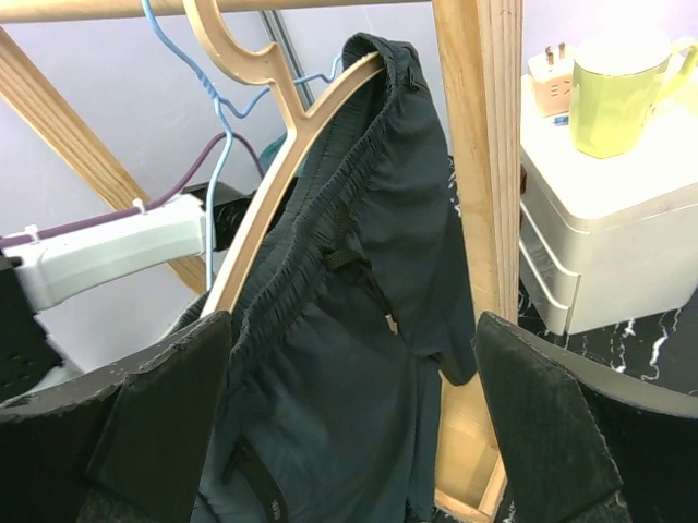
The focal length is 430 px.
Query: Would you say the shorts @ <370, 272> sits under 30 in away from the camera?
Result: Yes.
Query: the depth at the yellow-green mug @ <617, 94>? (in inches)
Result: Close to 16.4 in.
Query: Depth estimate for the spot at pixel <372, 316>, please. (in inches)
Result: Close to 13.9 in.
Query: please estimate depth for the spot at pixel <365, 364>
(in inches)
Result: The camera is 13.7 in from the spot at pixel <365, 364>.
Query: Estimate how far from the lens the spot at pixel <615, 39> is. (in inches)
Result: It's 17.0 in away.
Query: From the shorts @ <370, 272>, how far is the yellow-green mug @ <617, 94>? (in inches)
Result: Estimated: 12.5 in.
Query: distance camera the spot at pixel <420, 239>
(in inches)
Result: 15.6 in, roughly.
